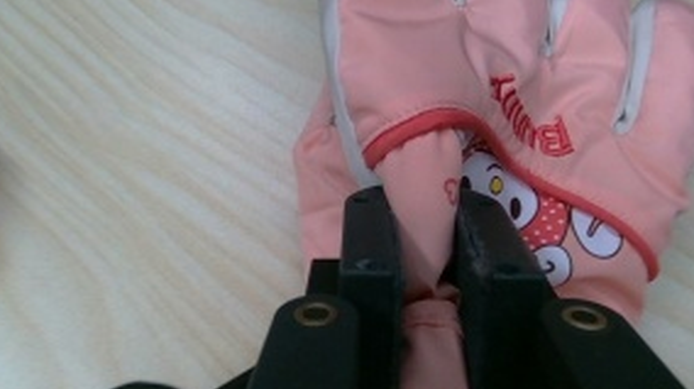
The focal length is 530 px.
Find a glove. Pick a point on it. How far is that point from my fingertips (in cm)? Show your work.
Where the fingertips would meet: pixel (407, 221), depth ≈ 11.2 cm
Glove: pixel (511, 86), depth ≈ 10.5 cm
Forward = object depth - fingertip depth = 10.5 - 11.2 = -0.7 cm
Right of the fingertips ≈ 2.0 cm
Down from the fingertips ≈ -2.7 cm
Distance = √(forward² + right² + down²) = √((-0.7)² + 2.0² + (-2.7)²) = 3.4 cm
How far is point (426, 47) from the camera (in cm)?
9.5
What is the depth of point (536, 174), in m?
0.109
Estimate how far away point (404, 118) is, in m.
0.091
